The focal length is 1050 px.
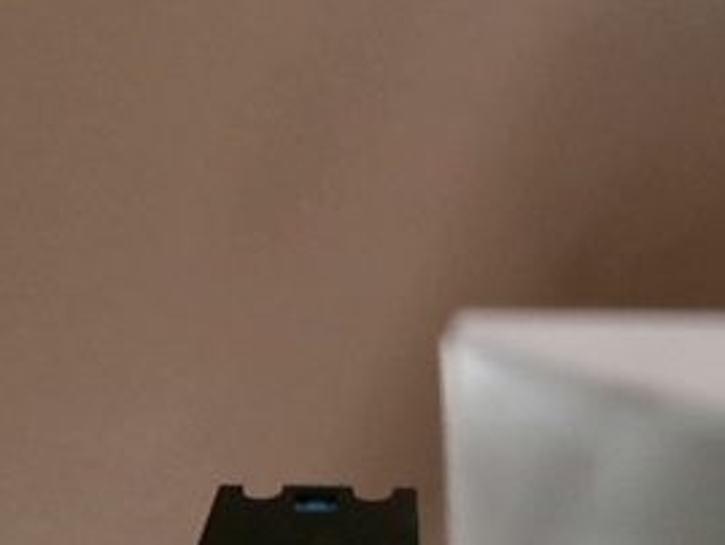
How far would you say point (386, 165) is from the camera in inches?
16.65

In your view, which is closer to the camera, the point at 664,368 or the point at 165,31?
the point at 664,368

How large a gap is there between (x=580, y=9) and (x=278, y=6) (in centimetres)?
11.5

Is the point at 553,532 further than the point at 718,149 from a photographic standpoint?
No

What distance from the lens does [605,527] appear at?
23.1 centimetres

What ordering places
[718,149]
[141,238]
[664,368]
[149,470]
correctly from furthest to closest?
[149,470] → [141,238] → [718,149] → [664,368]

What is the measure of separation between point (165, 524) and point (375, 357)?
13.8 centimetres

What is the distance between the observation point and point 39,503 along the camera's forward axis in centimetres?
50.4

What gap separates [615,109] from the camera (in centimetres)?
39.9

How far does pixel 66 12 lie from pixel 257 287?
5.30 inches

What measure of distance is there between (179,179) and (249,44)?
64 millimetres

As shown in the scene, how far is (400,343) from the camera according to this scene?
0.444m

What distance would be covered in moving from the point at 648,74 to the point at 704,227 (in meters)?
0.064

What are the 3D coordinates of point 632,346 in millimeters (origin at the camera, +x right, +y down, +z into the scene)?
(59, 16, 226)

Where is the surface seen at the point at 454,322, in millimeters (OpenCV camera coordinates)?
(39, 21, 437)

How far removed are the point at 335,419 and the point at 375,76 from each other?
15.0 centimetres

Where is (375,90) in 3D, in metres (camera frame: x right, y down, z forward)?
(0.005, -0.071, 0.415)

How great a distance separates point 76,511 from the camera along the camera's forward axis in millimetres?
502

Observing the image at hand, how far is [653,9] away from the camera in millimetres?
387

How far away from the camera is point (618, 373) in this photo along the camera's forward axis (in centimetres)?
21.9

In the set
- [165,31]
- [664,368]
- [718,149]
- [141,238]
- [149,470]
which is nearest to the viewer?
[664,368]

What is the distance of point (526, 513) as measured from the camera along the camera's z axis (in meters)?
0.239

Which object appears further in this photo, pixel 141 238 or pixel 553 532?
pixel 141 238
